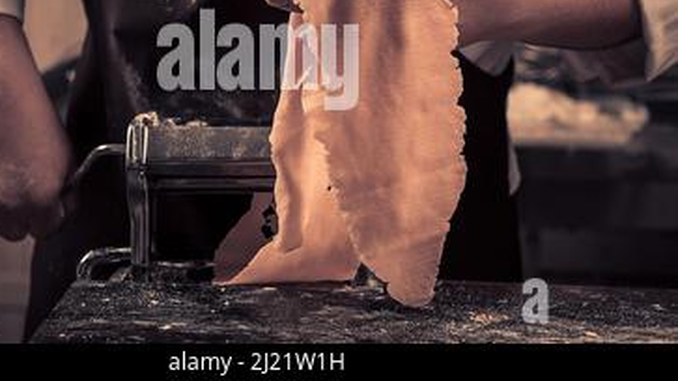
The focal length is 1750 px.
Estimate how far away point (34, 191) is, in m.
1.525
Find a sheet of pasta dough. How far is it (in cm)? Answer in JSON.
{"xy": [374, 142], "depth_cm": 125.9}
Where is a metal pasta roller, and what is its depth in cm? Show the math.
Pixel: (180, 174)
Edges: (77, 271), (256, 126)
Size in the image = √((256 − 77)² + (271 − 126)²) = 230 px
Real size ≈ 17.5 cm
Depth = focal length × real size / size in the image = 1750 × 17.5 / 230 = 133.2 cm
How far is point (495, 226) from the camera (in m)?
1.599
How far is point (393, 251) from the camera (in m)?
1.258
